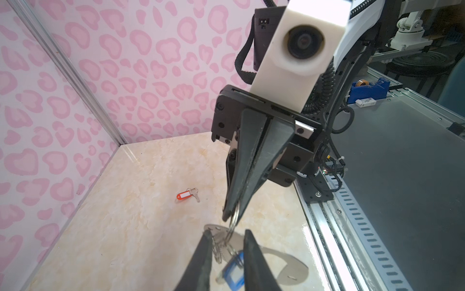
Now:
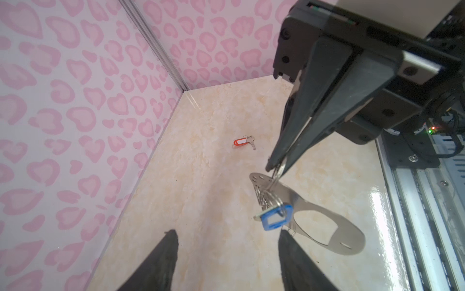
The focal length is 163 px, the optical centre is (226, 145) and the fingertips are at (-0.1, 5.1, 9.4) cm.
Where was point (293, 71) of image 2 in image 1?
[228, 134]
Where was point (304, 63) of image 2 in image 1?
[237, 126]
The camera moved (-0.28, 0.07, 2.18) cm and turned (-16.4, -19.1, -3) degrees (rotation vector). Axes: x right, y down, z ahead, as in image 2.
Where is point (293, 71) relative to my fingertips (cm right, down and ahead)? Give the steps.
Match in image 1: (228, 134)
Lens distortion: small, but non-square pixels can throw off triangulation
Depth by eye ≈ 13.9 cm
Right of the camera ≈ 5.8 cm
Down from the camera ≈ -5.9 cm
From the fingertips = (right, down, depth) − fingertips = (5.8, -5.9, 13.9) − (-0.1, 5.1, 9.4) = (5.9, -11.0, 4.5) cm
Would the fingertips close on that exact spot? no
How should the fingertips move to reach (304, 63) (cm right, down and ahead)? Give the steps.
Match in image 1: (237, 126)
Lens distortion: small, but non-square pixels can throw off triangulation
Depth by eye ≈ 12.0 cm
Right of the camera ≈ 5.8 cm
Down from the camera ≈ -5.6 cm
From the fingertips = (right, down, depth) − fingertips = (5.8, -5.6, 12.0) − (-0.1, 5.1, 9.4) = (5.9, -10.7, 2.6) cm
Would the fingertips close on that exact spot? no
